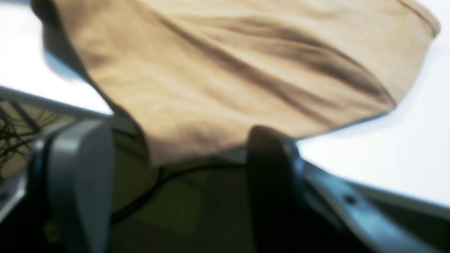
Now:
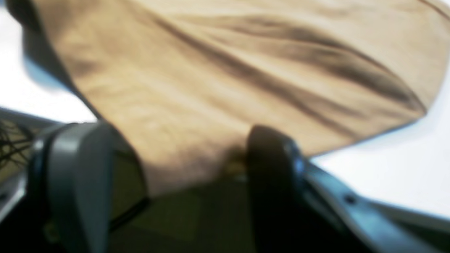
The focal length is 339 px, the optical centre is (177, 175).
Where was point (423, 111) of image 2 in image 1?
[392, 105]
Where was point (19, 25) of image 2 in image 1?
[40, 22]
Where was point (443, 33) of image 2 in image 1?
[421, 35]
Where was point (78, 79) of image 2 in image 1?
[92, 70]
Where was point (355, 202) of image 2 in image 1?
on the gripper
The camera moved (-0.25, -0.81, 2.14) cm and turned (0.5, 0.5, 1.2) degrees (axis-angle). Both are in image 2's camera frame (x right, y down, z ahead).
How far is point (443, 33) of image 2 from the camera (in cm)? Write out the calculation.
Match in image 1: (421, 35)
Lens distortion: small
Corrected for the turn = (421, 35) rotated by (-0.5, -0.5, -1.2) degrees = (413, 34)
Parallax in x = 413 - 443 = -30 px
Pixels from centre = 413 - 177 = 236 px
Depth = (focal length × move right - pixels from centre × move ahead) / parallax = (339 × (-0.25) - 236 × 2.14) / (-30) = (-84.75 - 505.04) / (-30) = -589.79 / (-30) = 19.7 cm
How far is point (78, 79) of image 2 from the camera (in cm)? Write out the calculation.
Match in image 1: (92, 70)
Lens distortion: small
Corrected for the turn = (92, 70) rotated by (-0.5, -0.5, -1.2) degrees = (87, 75)
Parallax in x = 87 - 78 = 9 px, too small to triangulate
Estimated depth ≈ 14.3 cm
